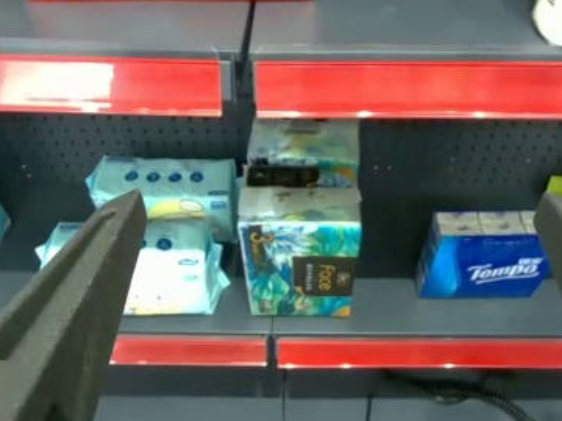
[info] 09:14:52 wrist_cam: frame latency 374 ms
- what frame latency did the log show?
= 374 ms
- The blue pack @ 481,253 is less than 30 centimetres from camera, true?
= no
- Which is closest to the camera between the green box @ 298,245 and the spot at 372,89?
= spot at 372,89
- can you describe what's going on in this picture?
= a gripper is facing a dark grey store-style shelf with red strips along the edges. on the shelf are some light blue soft packs, colorful leafy-patterned boxes marked face, and a blue tempo pack. the back panel is dark and full of small holes.
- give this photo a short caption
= a gripper reaching toward packaged goods on a grey shelf with red edging.
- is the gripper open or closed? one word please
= open
